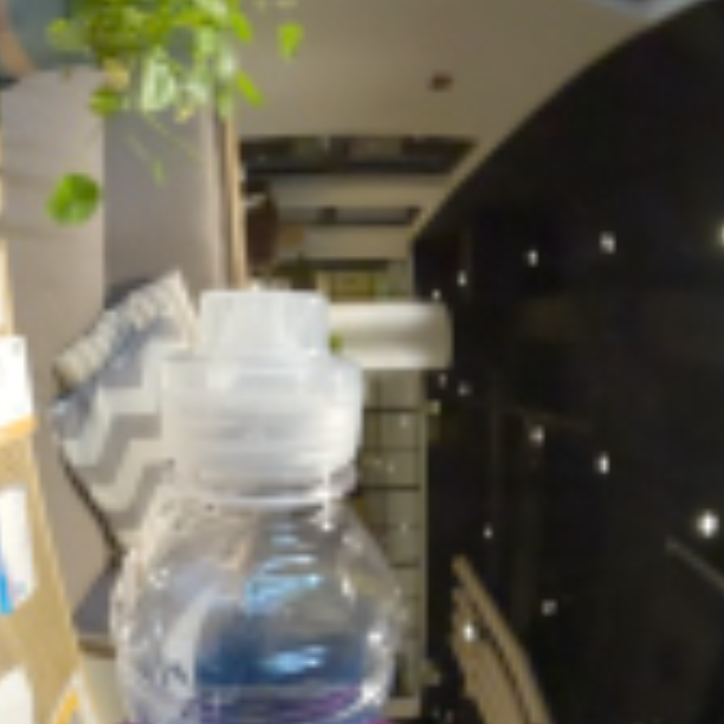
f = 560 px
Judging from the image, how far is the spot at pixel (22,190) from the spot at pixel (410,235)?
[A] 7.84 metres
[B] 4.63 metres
B
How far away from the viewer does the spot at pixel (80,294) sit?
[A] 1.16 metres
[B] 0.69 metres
A
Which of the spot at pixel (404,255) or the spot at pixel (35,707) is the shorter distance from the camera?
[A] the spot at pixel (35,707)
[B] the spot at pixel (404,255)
A
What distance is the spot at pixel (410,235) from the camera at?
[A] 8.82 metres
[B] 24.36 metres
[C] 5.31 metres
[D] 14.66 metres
C
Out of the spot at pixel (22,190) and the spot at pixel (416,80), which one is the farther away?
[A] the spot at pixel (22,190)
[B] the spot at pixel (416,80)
B
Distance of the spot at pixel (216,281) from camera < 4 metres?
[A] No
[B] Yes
B
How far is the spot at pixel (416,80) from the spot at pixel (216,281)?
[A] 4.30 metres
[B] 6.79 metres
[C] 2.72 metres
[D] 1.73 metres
D
